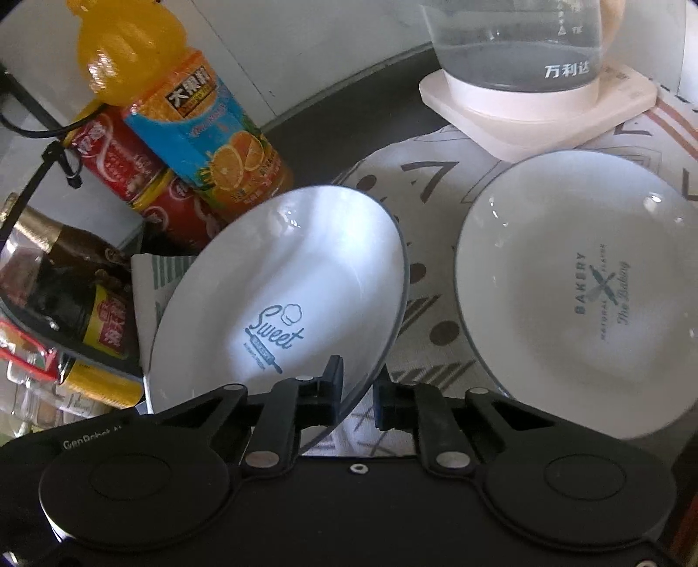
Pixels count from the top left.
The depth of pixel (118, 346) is 19 centimetres.
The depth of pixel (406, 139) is 26 centimetres.
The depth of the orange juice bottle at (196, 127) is 19 centimetres.
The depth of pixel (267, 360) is 19 centimetres.
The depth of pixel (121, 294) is 23 centimetres.
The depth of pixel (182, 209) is 26 centimetres.
